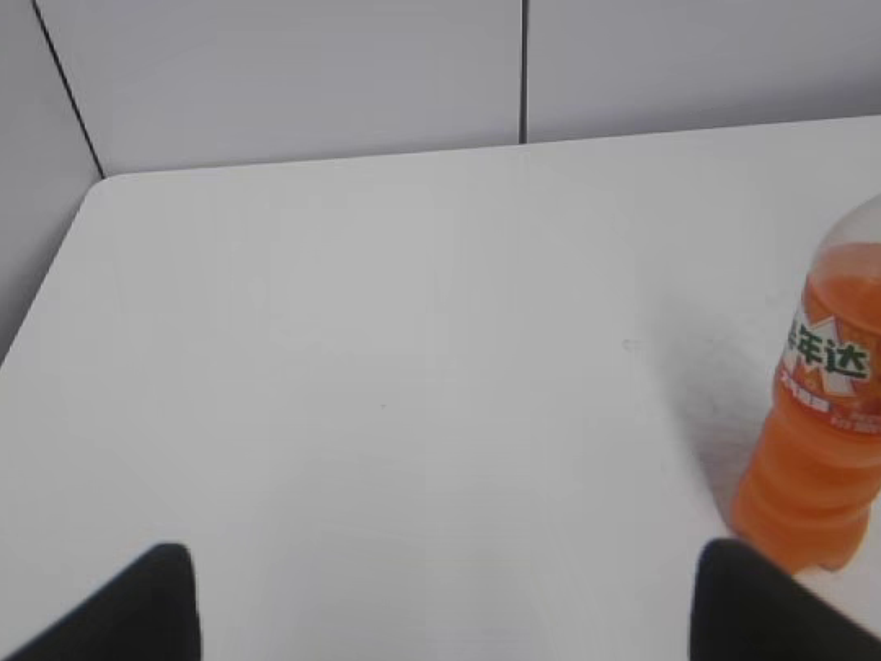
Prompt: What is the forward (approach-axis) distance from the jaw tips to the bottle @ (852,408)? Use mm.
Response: 210 millimeters

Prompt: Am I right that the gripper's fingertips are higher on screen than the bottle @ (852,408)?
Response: no

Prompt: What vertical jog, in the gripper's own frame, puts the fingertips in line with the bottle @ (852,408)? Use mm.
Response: down: 62 millimeters

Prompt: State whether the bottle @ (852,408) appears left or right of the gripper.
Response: right

